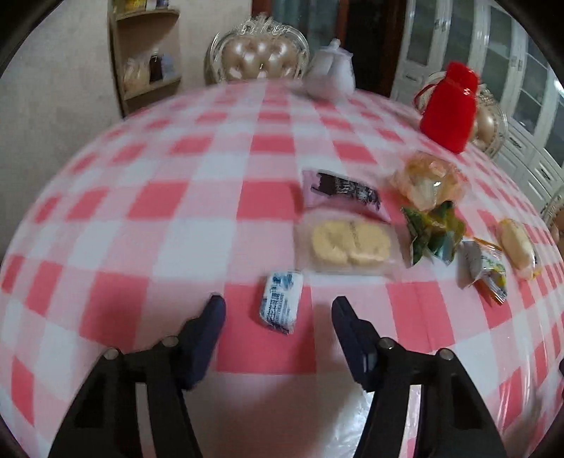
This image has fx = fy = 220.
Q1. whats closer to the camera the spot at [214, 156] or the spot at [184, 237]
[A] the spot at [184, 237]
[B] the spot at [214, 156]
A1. A

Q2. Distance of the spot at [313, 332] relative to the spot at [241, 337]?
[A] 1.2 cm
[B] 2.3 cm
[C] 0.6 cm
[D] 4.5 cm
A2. D

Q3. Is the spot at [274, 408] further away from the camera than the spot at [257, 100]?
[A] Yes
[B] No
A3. B

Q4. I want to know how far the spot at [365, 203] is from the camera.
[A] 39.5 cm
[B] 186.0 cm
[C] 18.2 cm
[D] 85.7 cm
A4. C

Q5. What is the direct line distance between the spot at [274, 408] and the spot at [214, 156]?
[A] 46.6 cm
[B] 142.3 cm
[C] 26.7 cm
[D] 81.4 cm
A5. C

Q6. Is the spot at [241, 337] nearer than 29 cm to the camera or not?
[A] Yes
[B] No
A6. A

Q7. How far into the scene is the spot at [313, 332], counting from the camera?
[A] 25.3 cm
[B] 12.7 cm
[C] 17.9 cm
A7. B

